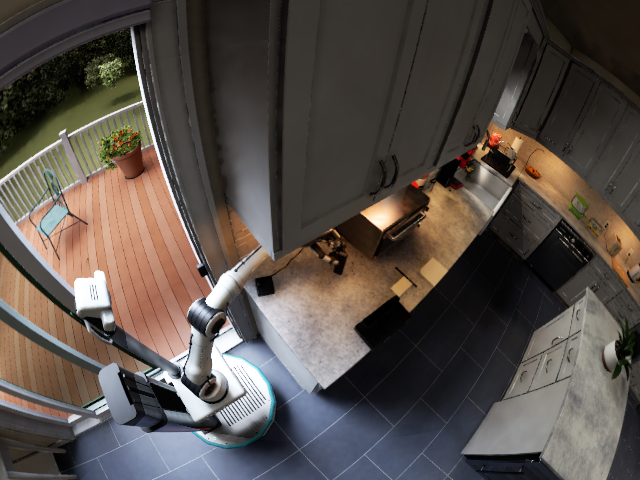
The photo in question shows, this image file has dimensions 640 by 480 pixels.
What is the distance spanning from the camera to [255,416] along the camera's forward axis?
1265 millimetres

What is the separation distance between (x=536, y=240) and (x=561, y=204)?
54.8 cm

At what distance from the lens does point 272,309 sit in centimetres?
106.8

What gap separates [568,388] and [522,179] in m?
2.21

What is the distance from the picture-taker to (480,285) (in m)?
2.35

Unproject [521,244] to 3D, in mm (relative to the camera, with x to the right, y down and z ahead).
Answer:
(2465, 55, 2489)

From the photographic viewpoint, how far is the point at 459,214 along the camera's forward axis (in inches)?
63.62

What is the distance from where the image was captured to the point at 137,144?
8.727ft

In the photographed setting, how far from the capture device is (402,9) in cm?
36.9

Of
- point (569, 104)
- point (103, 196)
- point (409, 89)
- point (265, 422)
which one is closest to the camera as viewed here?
point (409, 89)

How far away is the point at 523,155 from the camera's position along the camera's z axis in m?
2.47

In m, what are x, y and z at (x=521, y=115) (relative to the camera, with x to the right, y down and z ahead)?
(2.103, -1.299, 1.892)

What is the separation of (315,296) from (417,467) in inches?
62.07

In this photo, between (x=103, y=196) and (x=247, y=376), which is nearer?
(x=247, y=376)

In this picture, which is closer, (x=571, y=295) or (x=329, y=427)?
(x=329, y=427)

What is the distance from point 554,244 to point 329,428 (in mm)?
2993

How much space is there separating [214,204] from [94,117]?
1053.8 cm

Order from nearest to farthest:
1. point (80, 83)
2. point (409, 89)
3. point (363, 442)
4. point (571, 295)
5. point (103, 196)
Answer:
point (409, 89)
point (363, 442)
point (571, 295)
point (103, 196)
point (80, 83)

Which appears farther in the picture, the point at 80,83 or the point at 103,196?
the point at 80,83

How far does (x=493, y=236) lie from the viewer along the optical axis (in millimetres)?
2847

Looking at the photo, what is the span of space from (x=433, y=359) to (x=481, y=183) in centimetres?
183.1

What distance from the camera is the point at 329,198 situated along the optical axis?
685 millimetres

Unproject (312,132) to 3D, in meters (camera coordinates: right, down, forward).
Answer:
(-0.015, -0.213, 0.482)
